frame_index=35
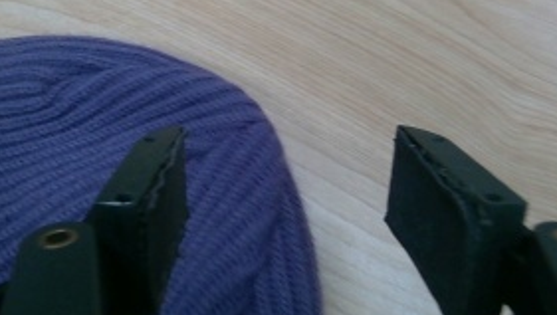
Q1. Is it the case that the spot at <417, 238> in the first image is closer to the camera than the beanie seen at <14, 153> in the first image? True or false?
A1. true

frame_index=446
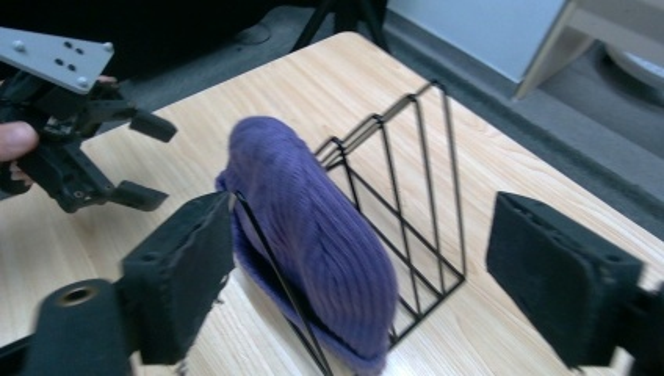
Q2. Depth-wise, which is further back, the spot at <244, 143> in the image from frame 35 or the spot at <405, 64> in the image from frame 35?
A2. the spot at <405, 64> in the image from frame 35

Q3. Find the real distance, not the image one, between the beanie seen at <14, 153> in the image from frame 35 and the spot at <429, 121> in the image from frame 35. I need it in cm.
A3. 16.1 cm

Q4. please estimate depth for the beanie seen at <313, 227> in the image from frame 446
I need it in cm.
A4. 18.2 cm

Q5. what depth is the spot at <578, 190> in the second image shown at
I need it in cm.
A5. 40.0 cm

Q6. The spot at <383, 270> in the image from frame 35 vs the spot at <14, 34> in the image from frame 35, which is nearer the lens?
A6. the spot at <383, 270> in the image from frame 35

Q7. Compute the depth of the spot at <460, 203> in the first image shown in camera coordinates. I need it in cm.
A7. 7.4 cm

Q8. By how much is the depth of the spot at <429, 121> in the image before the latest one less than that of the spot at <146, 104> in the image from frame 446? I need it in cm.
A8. 117.6 cm

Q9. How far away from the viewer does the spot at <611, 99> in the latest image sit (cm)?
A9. 141.1 cm

